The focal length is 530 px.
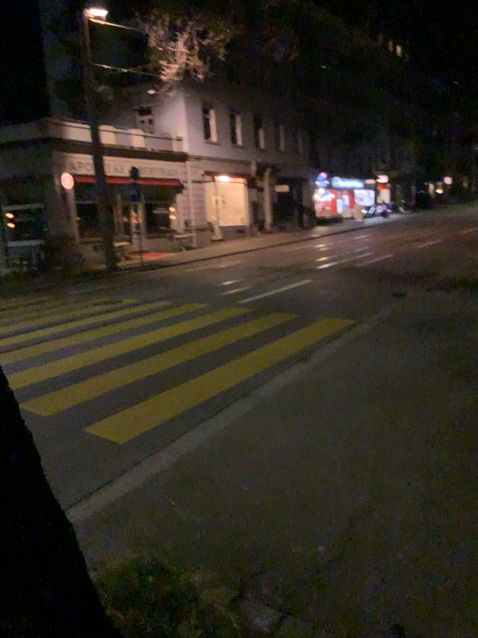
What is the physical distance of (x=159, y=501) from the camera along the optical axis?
3.08 m

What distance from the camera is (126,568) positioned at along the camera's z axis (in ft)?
7.00

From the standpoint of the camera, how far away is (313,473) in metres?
3.38

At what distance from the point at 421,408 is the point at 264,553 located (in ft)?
7.57

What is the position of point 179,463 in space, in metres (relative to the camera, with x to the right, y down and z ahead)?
(-0.41, 1.07, 3.76)

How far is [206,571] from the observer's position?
2330mm

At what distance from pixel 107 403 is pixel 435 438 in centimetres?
290

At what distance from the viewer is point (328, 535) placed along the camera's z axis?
2.60 metres

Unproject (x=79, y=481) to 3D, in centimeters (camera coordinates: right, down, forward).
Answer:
(-110, 117, 370)

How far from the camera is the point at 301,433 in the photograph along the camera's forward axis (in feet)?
13.4

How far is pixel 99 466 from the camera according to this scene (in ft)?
12.9

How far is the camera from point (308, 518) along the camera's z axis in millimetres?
2820

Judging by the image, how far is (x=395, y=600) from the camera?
211 cm

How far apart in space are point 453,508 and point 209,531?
1.28 m

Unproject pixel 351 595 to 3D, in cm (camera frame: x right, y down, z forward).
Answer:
(46, 114, 215)
